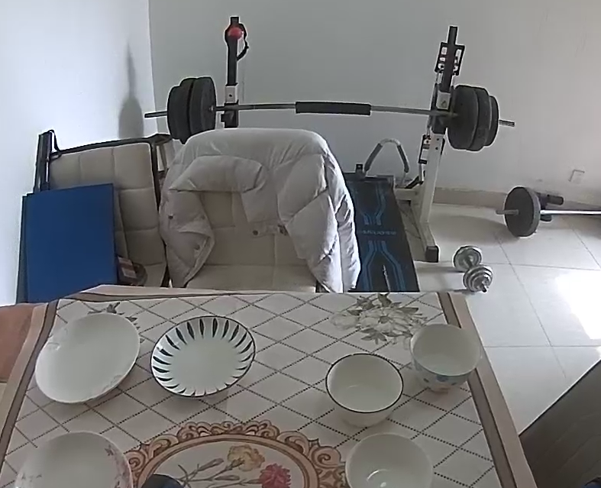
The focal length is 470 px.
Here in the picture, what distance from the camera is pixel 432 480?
570mm

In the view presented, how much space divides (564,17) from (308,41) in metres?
1.360

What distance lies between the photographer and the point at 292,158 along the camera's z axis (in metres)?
1.322

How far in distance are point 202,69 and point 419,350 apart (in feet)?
6.923

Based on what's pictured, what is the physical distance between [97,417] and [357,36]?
2135 mm

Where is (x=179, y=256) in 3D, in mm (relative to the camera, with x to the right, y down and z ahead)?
(-383, 30, 1457)

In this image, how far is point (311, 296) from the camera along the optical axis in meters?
0.904

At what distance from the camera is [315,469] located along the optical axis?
1.956 feet

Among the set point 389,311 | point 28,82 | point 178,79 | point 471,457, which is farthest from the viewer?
point 178,79

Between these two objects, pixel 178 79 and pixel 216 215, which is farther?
pixel 178 79

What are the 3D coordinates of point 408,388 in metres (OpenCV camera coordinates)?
(0.172, 0.229, 0.711)

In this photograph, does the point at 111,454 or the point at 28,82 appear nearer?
the point at 111,454

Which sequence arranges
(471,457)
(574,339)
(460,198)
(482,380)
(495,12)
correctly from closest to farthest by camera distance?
1. (471,457)
2. (482,380)
3. (574,339)
4. (495,12)
5. (460,198)

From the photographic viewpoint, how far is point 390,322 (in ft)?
2.758

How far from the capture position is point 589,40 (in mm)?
2106

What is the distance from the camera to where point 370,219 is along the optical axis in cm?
217.2

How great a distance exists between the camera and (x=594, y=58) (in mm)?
2153

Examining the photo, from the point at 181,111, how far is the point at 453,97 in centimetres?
121.3

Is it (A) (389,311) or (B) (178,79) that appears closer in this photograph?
(A) (389,311)

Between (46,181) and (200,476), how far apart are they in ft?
3.842

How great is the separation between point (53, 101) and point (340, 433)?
1.426 m

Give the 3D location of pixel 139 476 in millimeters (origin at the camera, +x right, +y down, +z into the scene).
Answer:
(-245, 316, 590)

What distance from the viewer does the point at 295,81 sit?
7.821 feet
